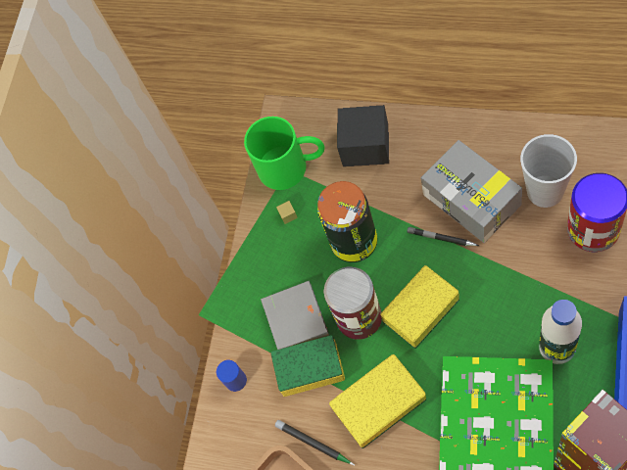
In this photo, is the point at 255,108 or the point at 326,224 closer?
the point at 326,224

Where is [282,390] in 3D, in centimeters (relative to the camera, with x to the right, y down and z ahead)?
(-4.2, 21.4, 138.9)

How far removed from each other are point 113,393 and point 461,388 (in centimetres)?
62.4

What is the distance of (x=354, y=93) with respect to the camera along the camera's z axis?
7.571ft

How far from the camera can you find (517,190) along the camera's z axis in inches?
56.01

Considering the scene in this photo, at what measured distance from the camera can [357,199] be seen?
1368 millimetres

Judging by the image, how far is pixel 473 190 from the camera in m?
1.434

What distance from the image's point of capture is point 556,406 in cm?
135.2

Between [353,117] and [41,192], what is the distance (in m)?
0.465

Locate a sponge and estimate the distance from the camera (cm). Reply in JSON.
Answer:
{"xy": [308, 365], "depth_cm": 139.6}

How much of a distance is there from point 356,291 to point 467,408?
220 mm

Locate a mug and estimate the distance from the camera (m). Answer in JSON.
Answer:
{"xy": [272, 145], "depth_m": 1.569}

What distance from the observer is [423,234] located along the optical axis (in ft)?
4.837

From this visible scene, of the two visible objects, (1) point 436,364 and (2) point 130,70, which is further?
(2) point 130,70

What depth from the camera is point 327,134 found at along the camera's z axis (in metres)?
1.578

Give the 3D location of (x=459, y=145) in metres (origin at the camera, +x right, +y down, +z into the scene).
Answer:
(0.213, -0.130, 1.466)

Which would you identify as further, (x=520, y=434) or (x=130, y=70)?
(x=130, y=70)

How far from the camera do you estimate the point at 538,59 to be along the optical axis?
226.3cm

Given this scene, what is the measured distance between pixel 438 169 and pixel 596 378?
0.363 meters
